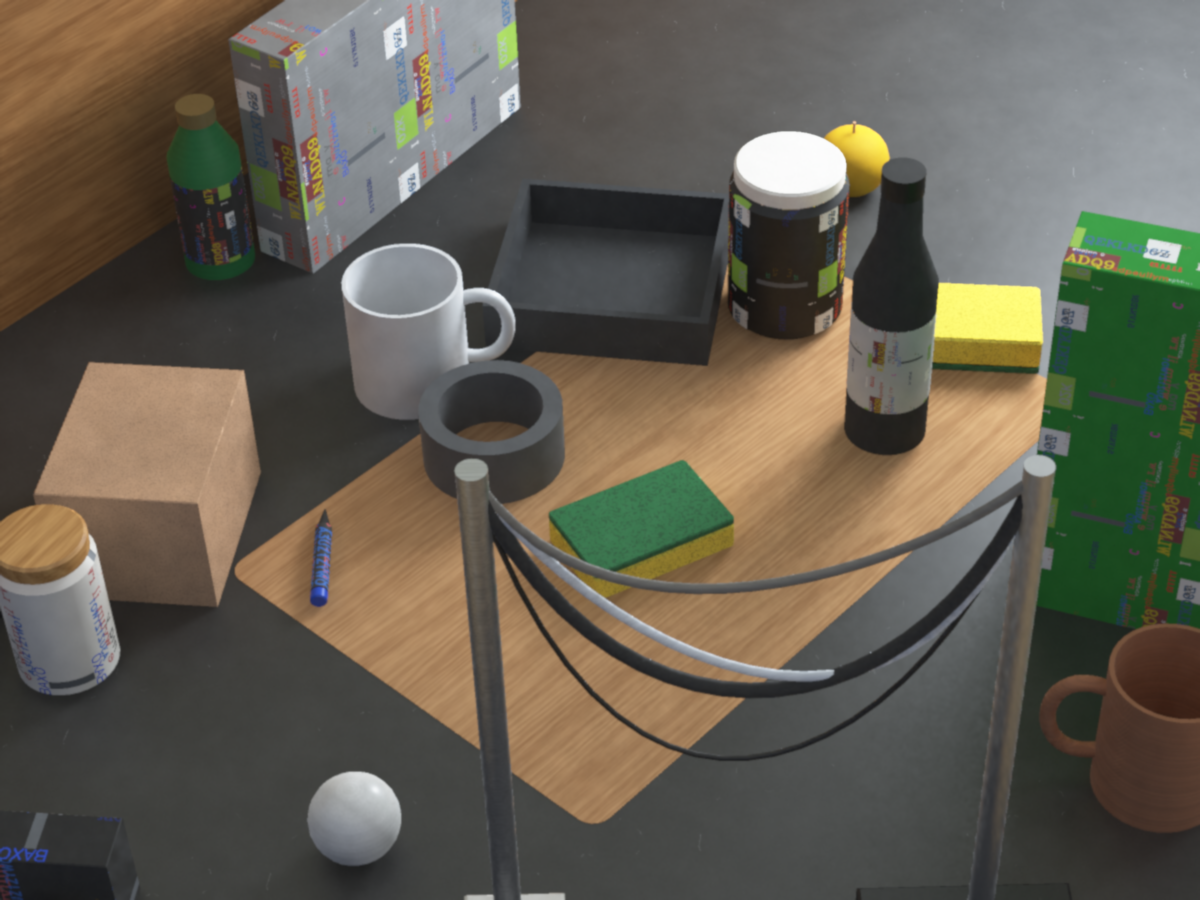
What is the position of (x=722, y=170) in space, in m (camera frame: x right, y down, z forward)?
(0.103, -0.235, 1.980)

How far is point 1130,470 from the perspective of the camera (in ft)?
4.88

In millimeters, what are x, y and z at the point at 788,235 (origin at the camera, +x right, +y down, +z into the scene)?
(139, -158, 1736)

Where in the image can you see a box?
[363,109]

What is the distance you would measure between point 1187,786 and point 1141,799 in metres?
0.03

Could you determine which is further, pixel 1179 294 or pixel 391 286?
pixel 391 286

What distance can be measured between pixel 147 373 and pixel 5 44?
0.926 feet

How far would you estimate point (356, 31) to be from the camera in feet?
5.95

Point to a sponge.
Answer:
(643, 526)

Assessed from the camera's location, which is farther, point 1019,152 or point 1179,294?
point 1019,152

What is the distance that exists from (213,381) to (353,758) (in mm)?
299

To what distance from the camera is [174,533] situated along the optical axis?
156.8 centimetres

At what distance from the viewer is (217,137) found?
181.7 cm

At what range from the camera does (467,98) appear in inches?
77.99

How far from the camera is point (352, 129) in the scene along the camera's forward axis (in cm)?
185.9

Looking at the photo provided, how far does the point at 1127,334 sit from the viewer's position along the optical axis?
1421 millimetres

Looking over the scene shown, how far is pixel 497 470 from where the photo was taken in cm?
165.9

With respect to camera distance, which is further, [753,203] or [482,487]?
[753,203]

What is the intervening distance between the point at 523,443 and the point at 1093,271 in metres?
0.45
